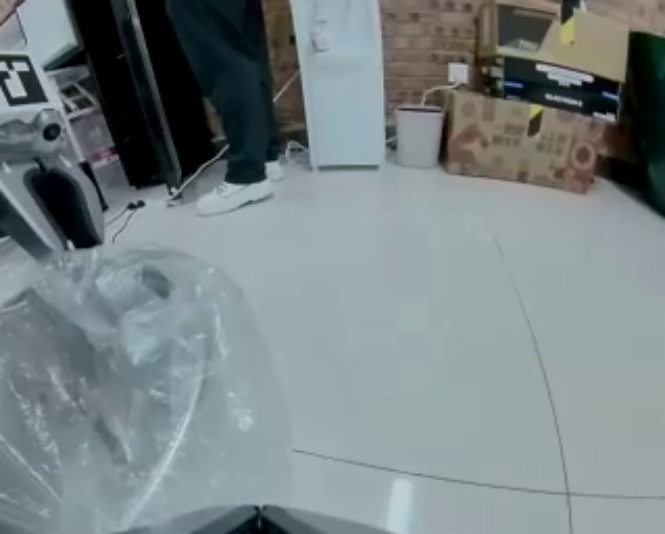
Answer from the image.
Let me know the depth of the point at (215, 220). 102.8 centimetres
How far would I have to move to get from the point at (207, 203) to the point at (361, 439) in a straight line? 94.2 centimetres
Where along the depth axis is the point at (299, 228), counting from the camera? 92.0 centimetres
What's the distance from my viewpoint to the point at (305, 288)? 66.8 centimetres
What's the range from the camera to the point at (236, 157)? 103.1 centimetres
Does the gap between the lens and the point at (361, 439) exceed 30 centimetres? Yep
